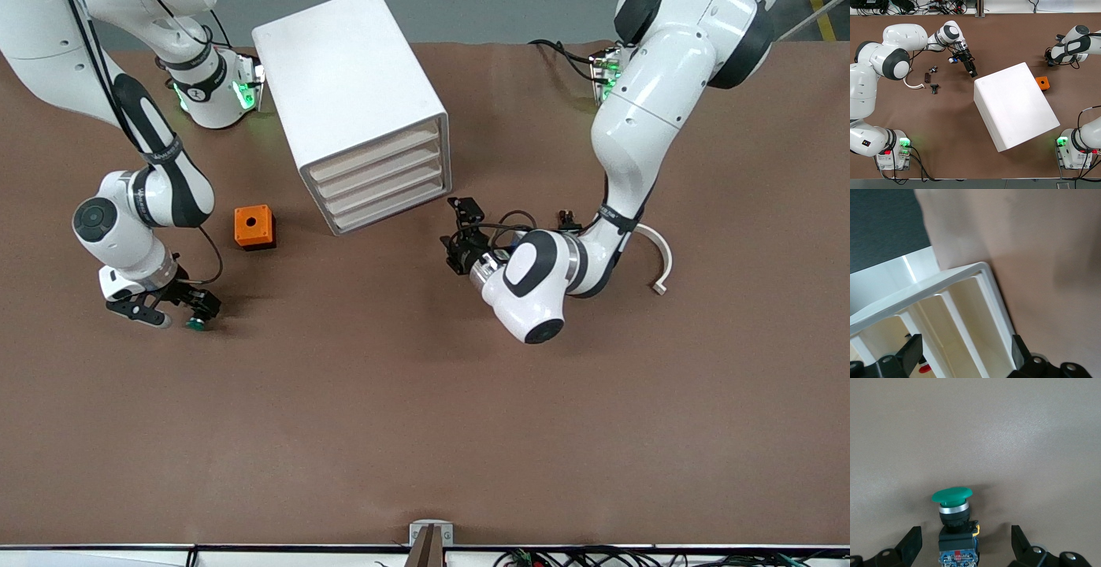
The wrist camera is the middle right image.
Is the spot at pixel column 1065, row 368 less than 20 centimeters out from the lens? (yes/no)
yes
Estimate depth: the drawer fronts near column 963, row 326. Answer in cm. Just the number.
25.4
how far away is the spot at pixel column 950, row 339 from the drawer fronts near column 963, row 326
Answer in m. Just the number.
0.368
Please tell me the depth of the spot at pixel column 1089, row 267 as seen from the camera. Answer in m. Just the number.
0.126
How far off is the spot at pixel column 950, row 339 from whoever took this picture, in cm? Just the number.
58.6
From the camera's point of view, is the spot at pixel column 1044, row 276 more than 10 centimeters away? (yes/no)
yes
